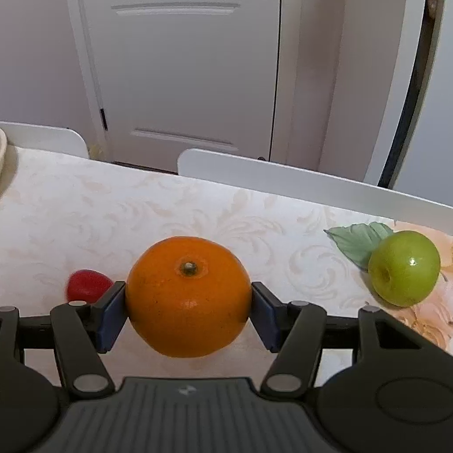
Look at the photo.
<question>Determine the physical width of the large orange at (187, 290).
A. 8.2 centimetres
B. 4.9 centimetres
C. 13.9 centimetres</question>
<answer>B</answer>
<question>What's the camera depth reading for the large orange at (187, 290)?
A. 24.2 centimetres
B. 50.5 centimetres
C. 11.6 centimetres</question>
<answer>C</answer>
